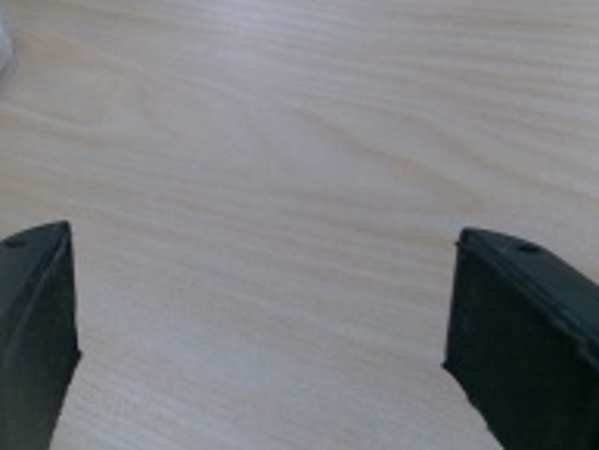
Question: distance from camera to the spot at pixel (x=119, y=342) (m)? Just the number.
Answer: 0.170

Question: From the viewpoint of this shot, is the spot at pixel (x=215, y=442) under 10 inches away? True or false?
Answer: true

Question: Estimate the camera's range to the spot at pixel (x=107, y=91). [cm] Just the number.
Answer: 23.4

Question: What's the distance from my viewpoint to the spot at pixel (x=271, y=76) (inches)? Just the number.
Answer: 9.1

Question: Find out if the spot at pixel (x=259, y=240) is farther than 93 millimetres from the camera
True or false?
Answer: true

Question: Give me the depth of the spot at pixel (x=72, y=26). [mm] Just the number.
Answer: 261

